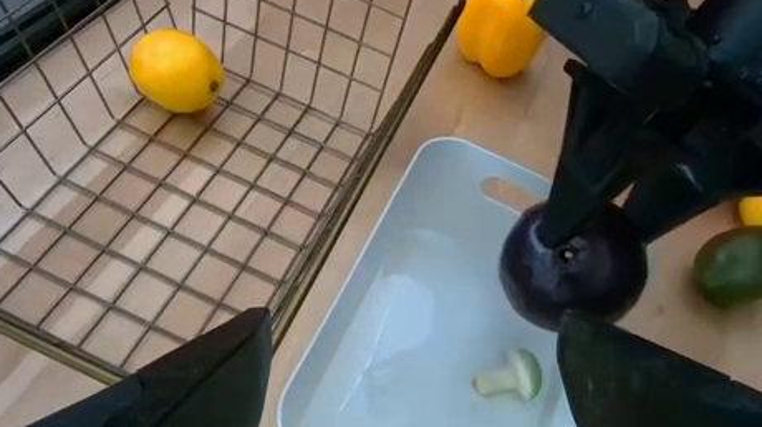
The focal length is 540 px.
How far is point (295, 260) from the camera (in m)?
0.33
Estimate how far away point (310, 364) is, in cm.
24.7
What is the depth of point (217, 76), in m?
0.36
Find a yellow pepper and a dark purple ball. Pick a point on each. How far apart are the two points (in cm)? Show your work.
Yellow pepper: at (499, 20), depth ≈ 41.7 cm
Dark purple ball: at (573, 265), depth ≈ 24.9 cm
Offset across the image ≈ 18.3 cm
Depth offset = 41.7 - 24.9 = 16.8 cm
Straight-line distance = √(offset across the image² + depth offset²) = √(18.3² + 16.8²) = 24.8 cm
